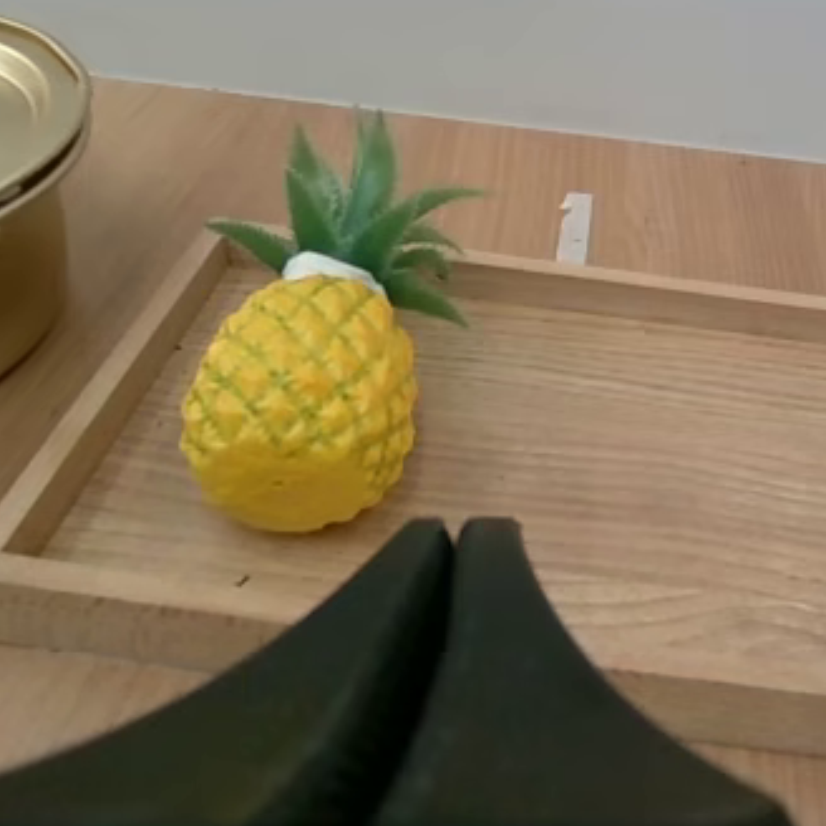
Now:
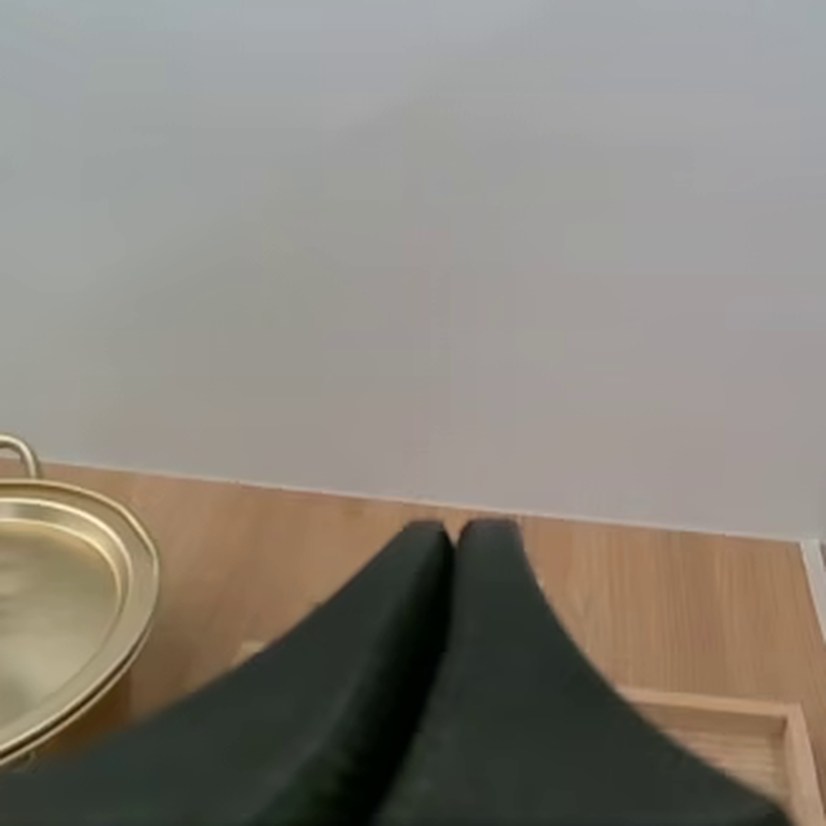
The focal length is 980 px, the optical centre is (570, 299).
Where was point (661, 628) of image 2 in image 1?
[739, 245]
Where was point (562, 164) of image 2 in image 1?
out of view
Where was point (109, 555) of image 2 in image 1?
[24, 86]
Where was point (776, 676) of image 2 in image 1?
out of view
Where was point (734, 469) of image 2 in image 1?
out of view
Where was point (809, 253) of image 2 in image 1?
out of view
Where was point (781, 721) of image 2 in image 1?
out of view
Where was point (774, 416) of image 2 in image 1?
out of view
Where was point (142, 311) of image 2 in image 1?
out of view
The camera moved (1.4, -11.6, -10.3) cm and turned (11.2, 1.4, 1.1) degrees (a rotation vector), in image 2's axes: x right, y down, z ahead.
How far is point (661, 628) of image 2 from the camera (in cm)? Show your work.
In image 1: (739, 245)
Lens distortion: small
With the camera's turn undone = (739, 245) rotated by (-11.2, -1.4, -1.1) degrees = (716, 434)
Disparity in y = 434 - 628 = -194 px
Pixels from centre = 434 - 299 = 135 px
Depth = (focal length × move down - pixels from centre × move ahead) / disparity = (980 × (-11.6) - 135 × (-10.3)) / (-194) = (-11368 - (-1390.5)) / (-194) = -9977.5 / (-194) = 51.4 cm
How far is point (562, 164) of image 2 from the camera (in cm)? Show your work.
In image 1: out of view, so can't triangulate
Estimated depth ≈ 49.8 cm
